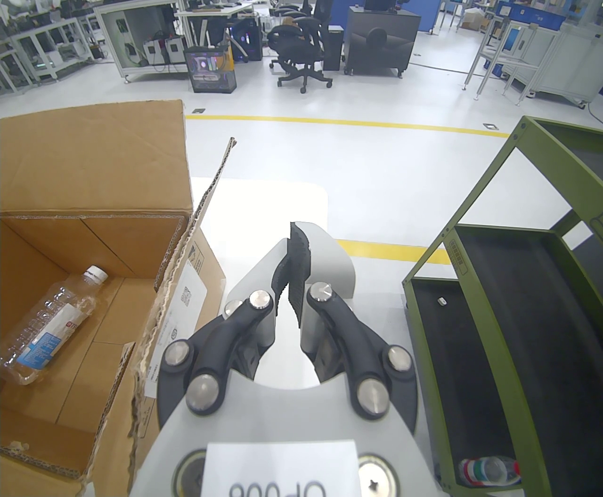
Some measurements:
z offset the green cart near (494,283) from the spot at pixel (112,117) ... 1ft
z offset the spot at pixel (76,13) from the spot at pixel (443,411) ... 8ft
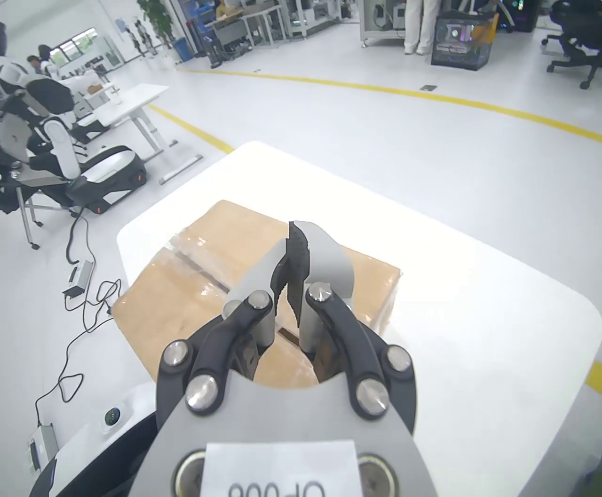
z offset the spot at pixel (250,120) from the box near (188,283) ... 7ft
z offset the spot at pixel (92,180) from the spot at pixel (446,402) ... 5ft
